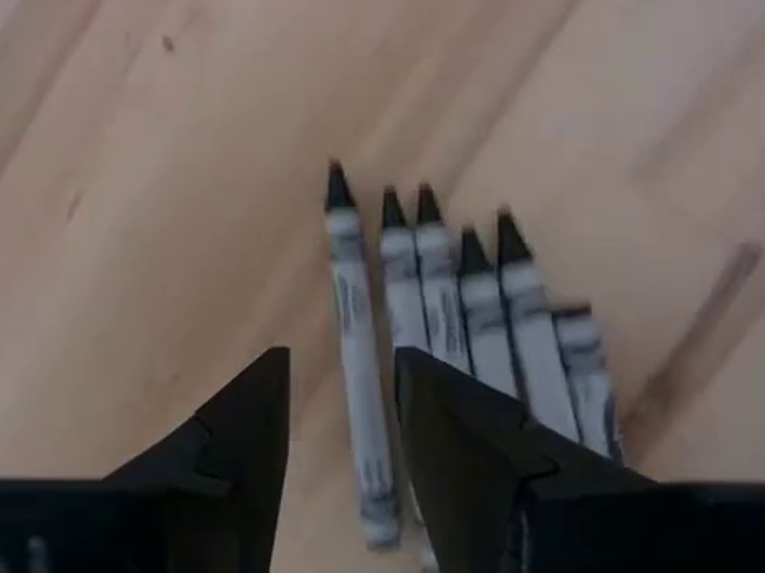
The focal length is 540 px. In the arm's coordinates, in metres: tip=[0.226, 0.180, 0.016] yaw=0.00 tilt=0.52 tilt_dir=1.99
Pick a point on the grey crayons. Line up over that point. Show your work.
Grey crayons: pixel (451, 309)
Spot straight below the gripper: (365, 369)
Offset right in the picture ~ 0.021 m
Offset up in the picture ~ 0.014 m
Picture right, in the arm's axes = (cos(yaw), sin(yaw)) = (cos(0.00), sin(0.00)) = (1.000, 0.000)
Picture up, in the arm's axes = (-sin(yaw), cos(yaw)) = (0.000, 1.000)
Move = offset right * picture right + offset up * picture up = 0.021 * (1.000, 0.000) + 0.014 * (0.000, 1.000) = (0.021, 0.014) m
New position = tip + move = (0.226, 0.180) + (0.021, 0.014) = (0.247, 0.194) m
Distance to move = sqrt(0.021**2 + 0.014**2) = 0.025 m
Already lined up (within 0.02 m)? 0.025 >= 0.02, so no
